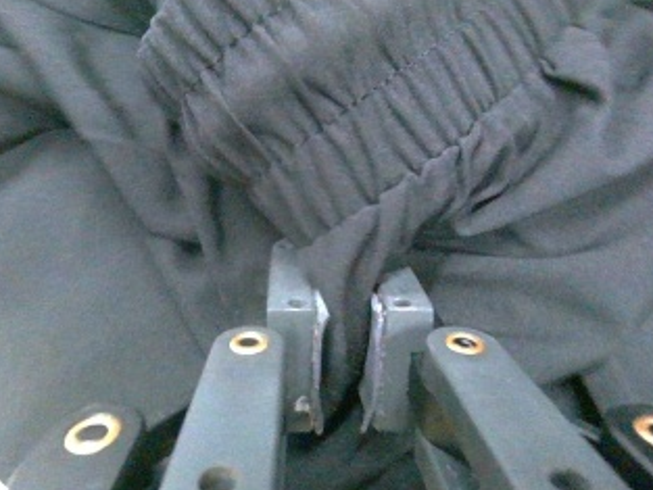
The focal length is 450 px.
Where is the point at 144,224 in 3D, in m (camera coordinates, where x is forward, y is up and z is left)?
(0.129, 0.006, 0.053)

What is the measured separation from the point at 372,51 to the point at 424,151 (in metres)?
0.03

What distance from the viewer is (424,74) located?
0.12 m

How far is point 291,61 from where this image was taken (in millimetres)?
86

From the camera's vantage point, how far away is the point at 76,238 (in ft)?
0.42

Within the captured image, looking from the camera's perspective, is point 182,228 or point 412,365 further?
point 182,228

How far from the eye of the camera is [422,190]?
0.10 metres

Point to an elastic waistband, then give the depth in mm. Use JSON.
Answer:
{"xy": [347, 109], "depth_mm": 93}

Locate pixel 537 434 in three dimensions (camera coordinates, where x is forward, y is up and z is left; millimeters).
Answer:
(55, -22, -25)

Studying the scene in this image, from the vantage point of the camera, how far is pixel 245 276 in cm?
11.7

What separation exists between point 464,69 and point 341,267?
5.9cm

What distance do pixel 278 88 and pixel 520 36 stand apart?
0.07m

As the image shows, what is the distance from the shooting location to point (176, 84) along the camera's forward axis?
9.2 cm

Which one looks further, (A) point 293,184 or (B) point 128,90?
(B) point 128,90

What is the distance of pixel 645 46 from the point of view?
167 mm

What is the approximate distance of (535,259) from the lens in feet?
0.41

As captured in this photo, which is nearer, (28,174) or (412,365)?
(412,365)
